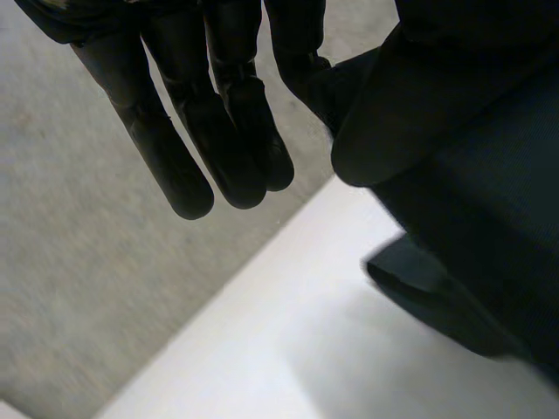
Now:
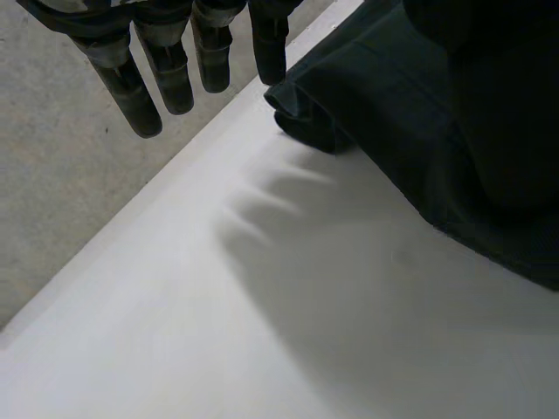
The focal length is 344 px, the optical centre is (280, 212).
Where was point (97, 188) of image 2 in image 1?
[178, 295]
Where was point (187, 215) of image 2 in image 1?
[268, 335]
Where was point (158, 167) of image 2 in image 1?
[232, 273]
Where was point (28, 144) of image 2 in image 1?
[125, 258]
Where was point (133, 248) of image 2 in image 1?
[214, 363]
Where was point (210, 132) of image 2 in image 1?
[282, 243]
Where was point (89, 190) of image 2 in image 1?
[171, 297]
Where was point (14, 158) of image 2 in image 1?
[112, 271]
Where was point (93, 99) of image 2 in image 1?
[180, 217]
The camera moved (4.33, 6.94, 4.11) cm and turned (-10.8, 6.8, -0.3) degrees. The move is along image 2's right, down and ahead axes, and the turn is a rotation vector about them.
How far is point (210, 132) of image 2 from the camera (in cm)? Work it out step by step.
Match in image 1: (282, 243)
Lens distortion: small
Without the rotation = (282, 243) rotated by (10.8, -6.8, 0.3) degrees = (241, 178)
Disparity in y = 178 - 132 = 46 px
Pixels from centre = 178 - 212 = -34 px
Depth = (focal length * move down - pixels from centre * move ahead) / disparity = (344 * 6.94 - (-34) * 4.11) / 46 = (2387.36 - (-139.74)) / 46 = 2527.1 / 46 = 54.9 cm
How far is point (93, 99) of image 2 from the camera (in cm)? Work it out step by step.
Match in image 1: (180, 217)
Lens distortion: small
Without the rotation = (180, 217) rotated by (10.8, -6.8, 0.3) degrees = (132, 150)
Disparity in y = 150 - 99 = 51 px
Pixels from centre = 150 - 212 = -62 px
Depth = (focal length * move down - pixels from centre * move ahead) / disparity = (344 * 6.94 - (-62) * 4.11) / 51 = (2387.36 - (-254.82)) / 51 = 2642.18 / 51 = 51.8 cm
